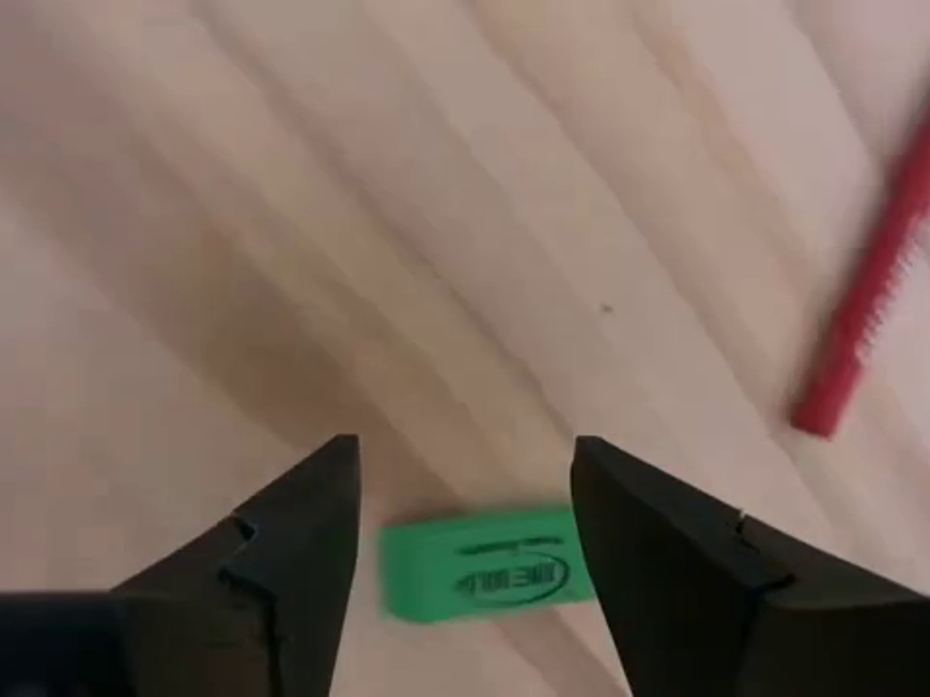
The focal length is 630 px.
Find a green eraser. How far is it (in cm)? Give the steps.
Position in the image: (481, 568)
Endpoints: (476, 513), (490, 612)
Apparent span = √((490 - 476)² + (612 - 513)²) = 100 px
Real span ≈ 2.0 cm
Depth = focal length × real span / apparent span = 630 × 2.0 / 100 = 12.6 cm
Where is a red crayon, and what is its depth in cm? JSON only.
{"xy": [890, 244], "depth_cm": 13.2}
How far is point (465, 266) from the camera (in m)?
0.123
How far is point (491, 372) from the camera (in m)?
0.127
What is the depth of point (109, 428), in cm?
11.8
